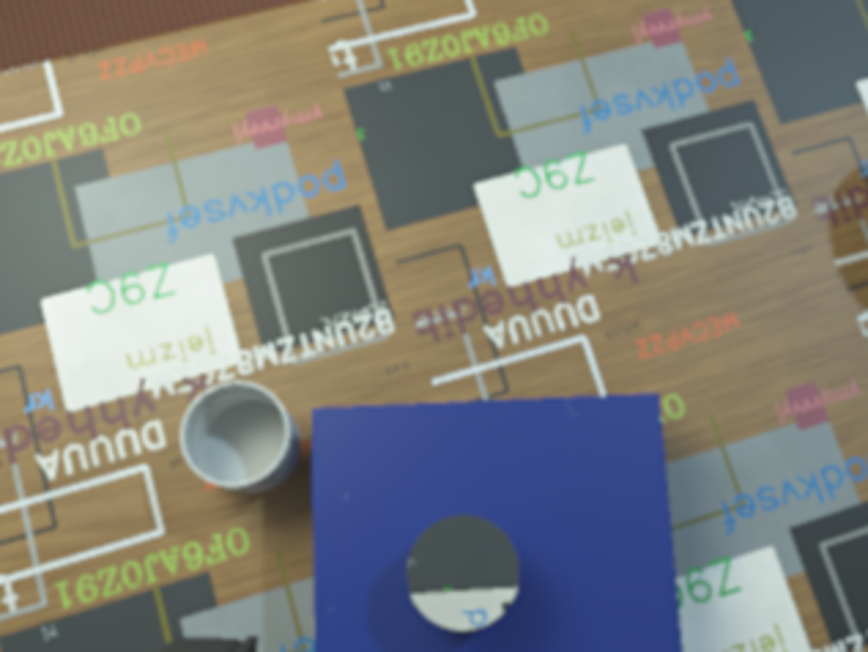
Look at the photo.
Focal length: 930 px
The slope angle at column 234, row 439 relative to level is 0°.
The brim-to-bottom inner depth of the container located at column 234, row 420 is 0.030 m.
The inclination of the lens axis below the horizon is 74°.
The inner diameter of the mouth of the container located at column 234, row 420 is 0.038 m.
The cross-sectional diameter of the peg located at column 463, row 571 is 0.039 m.
